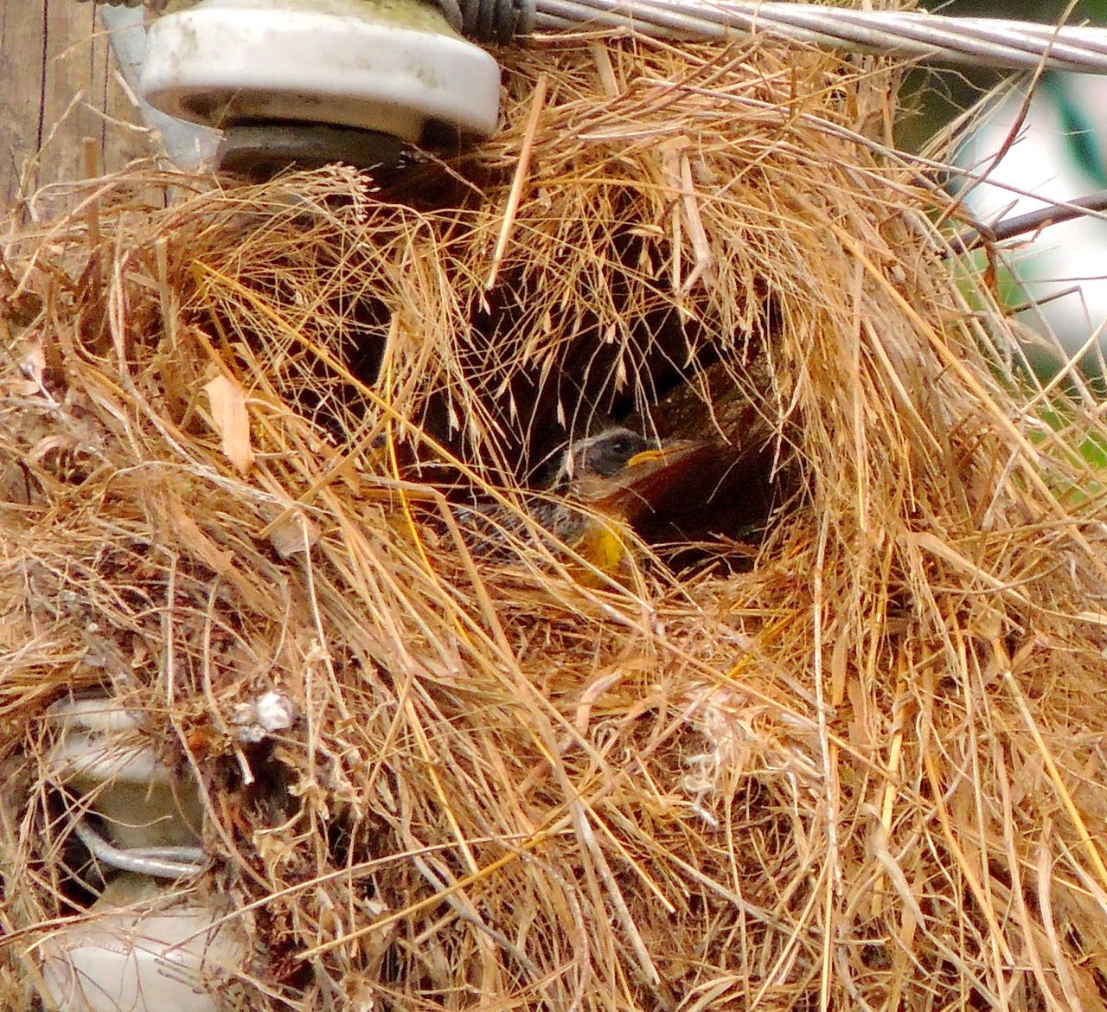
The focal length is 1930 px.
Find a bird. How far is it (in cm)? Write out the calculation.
Pixel: (593, 499)
Edge pixels: (476, 553), (711, 446)
Apparent size = √((711 - 476)² + (553 - 446)²) = 258 px
Actual size ≈ 10.4 cm
Depth = focal length · actual size / apparent size = 1930 · 10.4 / 258 = 77.8 cm
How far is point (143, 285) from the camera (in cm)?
64.8
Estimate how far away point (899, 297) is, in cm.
64.5
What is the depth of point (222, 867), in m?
0.60
